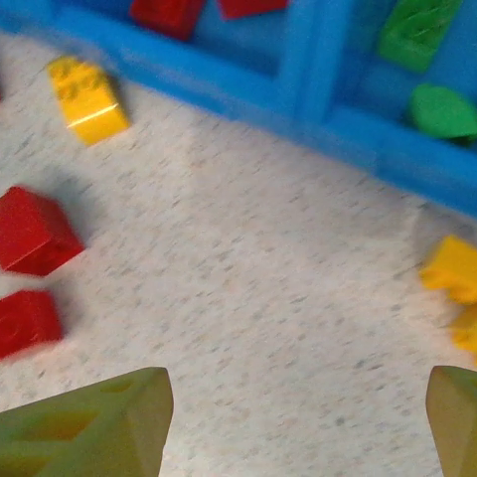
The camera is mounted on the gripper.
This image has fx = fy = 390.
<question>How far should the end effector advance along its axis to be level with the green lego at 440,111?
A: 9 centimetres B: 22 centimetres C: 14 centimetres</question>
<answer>C</answer>
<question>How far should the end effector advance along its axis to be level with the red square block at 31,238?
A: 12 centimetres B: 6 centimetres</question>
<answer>A</answer>
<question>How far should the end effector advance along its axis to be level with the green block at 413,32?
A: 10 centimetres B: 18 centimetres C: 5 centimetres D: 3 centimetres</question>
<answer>B</answer>
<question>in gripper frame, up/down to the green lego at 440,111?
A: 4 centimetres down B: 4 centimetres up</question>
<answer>B</answer>
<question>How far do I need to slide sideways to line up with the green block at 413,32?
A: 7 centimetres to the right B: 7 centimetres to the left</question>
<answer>A</answer>
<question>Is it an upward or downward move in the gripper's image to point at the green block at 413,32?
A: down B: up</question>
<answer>B</answer>
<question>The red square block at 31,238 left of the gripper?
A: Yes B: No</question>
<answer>A</answer>
